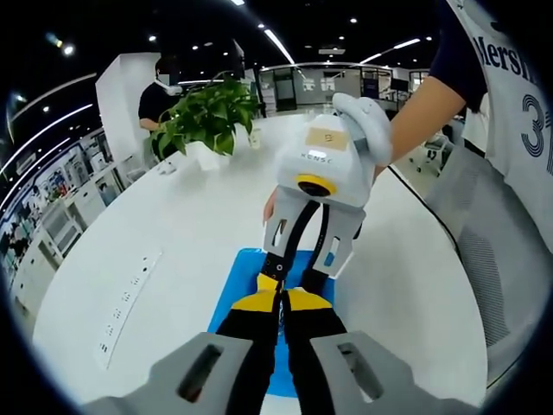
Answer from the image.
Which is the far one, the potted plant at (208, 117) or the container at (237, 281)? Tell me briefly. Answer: The potted plant lies farther out.
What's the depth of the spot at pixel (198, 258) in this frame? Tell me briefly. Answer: Around 297 millimeters.
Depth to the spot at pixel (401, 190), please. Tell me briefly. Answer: About 381 millimeters.
